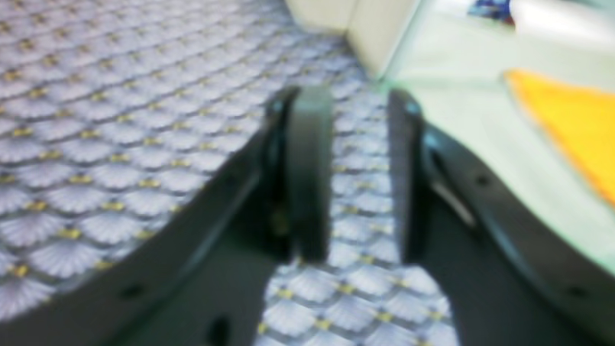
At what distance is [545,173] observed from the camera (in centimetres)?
41.2

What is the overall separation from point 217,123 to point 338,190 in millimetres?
108

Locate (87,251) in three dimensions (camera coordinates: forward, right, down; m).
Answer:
(0.247, -0.118, 0.042)

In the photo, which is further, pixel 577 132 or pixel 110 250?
pixel 577 132

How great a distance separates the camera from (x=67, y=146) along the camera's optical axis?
0.938 ft

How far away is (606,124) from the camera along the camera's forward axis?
1.612ft

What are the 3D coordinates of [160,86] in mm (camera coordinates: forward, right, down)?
(341, -114, -69)

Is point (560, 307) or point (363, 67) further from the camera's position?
point (363, 67)

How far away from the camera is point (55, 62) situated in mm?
324

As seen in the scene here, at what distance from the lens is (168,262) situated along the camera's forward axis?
67 millimetres

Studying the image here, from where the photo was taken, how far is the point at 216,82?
362mm

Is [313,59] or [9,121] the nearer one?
[9,121]

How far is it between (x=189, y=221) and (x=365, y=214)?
0.244 m

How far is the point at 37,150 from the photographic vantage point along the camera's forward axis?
28.0 cm

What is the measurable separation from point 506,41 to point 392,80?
0.300 metres

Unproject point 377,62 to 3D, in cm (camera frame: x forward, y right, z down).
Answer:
(42.9, 7.4, -11.7)

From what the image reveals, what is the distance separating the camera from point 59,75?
315mm

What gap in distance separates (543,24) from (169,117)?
2.229 feet

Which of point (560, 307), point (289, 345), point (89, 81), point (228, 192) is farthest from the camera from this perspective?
point (89, 81)

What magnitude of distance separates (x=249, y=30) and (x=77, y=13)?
146 millimetres

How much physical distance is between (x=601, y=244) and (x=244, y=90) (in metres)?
0.352

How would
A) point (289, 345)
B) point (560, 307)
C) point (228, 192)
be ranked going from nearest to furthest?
point (560, 307)
point (228, 192)
point (289, 345)

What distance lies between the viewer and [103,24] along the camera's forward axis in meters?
0.368
